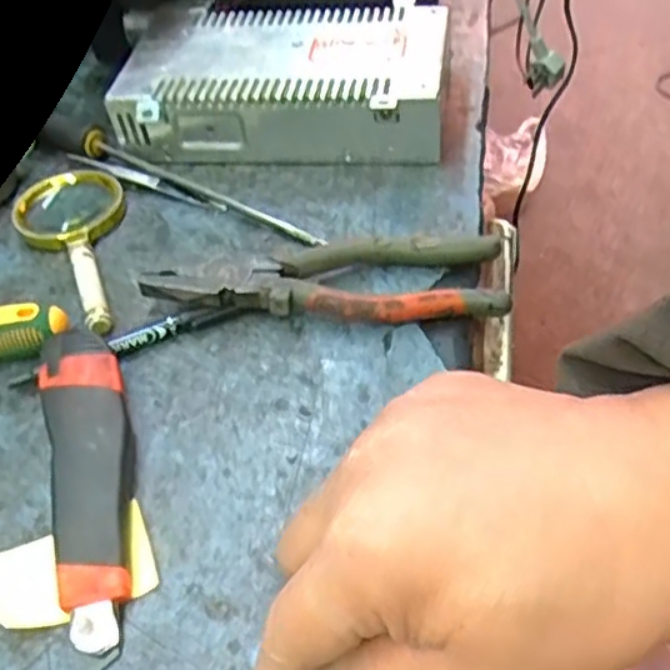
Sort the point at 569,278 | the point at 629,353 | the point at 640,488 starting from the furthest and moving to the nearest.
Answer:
the point at 569,278 > the point at 629,353 > the point at 640,488

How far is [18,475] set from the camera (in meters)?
0.38

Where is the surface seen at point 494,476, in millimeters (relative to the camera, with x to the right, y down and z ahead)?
(41, 37, 206)

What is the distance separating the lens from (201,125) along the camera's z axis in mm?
524

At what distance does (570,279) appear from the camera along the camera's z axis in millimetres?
1551

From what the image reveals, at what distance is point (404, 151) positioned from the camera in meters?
0.51

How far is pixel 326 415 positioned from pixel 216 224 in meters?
0.17

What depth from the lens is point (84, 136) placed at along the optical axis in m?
0.54

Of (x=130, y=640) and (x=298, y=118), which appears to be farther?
(x=298, y=118)

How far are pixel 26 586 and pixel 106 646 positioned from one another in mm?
45

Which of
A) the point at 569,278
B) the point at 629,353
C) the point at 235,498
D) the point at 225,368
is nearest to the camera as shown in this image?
the point at 629,353

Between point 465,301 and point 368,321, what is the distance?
0.05 m

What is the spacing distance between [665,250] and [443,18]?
1.25 meters

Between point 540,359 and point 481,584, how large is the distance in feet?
4.54

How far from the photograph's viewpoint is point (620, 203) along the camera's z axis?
1.70m

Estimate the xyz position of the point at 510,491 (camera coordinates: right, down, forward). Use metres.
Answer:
(0.045, 0.040, 0.202)

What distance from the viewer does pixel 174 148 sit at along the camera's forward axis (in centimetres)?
53.9

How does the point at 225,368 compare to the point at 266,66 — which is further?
the point at 266,66

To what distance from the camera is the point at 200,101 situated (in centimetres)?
50.6

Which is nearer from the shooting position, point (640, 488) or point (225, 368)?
point (640, 488)

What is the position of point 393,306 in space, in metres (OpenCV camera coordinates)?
(0.030, -0.015, 0.416)

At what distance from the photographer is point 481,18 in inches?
25.40

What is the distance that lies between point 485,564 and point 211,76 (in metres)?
0.41
